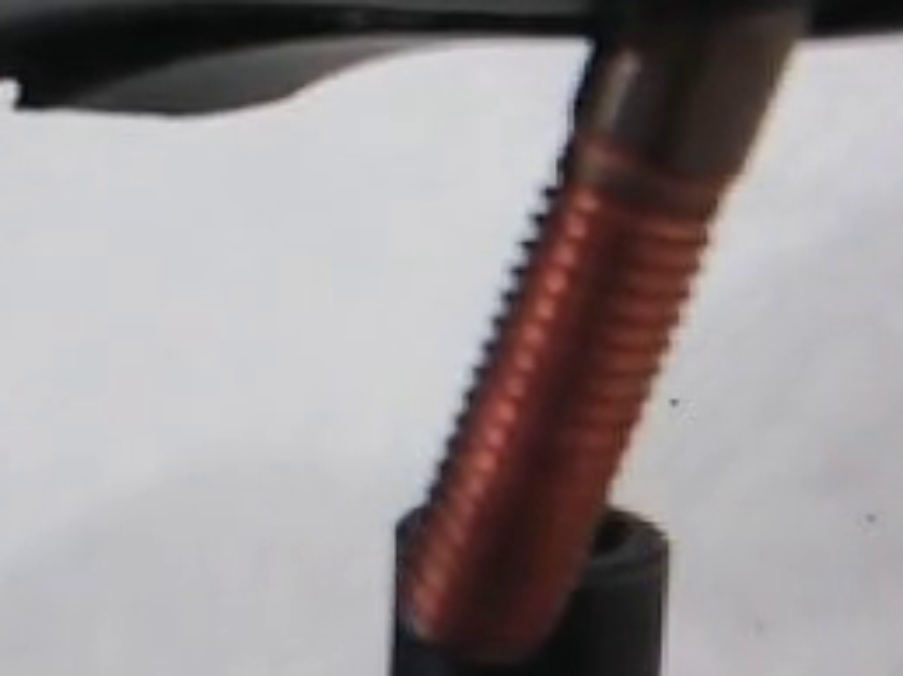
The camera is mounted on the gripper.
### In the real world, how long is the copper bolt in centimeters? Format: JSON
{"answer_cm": 3.8}

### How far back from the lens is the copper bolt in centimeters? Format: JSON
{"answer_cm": 8.3}

